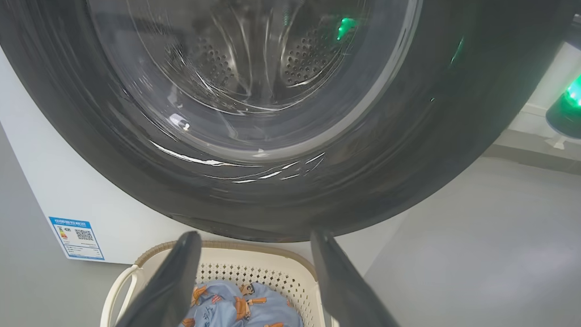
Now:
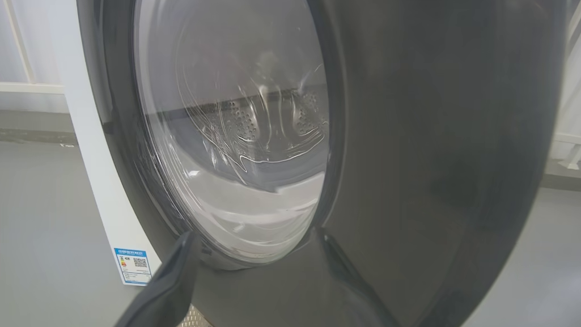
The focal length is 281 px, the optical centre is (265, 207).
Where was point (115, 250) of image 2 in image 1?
[51, 219]
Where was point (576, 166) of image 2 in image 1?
[562, 146]
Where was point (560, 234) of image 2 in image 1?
[543, 215]
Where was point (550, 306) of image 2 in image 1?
[533, 290]
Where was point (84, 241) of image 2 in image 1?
[23, 204]
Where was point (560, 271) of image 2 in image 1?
[543, 253]
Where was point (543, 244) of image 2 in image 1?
[527, 224]
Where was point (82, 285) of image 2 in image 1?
[17, 258]
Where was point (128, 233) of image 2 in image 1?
[64, 199]
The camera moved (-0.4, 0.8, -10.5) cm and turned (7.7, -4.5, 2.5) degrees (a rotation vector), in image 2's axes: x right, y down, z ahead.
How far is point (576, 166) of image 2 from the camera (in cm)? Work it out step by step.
In image 1: (562, 146)
Lens distortion: too large to triangulate
Estimated depth ≈ 136.7 cm
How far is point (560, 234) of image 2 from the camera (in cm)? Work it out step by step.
In image 1: (543, 215)
Lens distortion: too large to triangulate
Estimated depth ≈ 100.3 cm
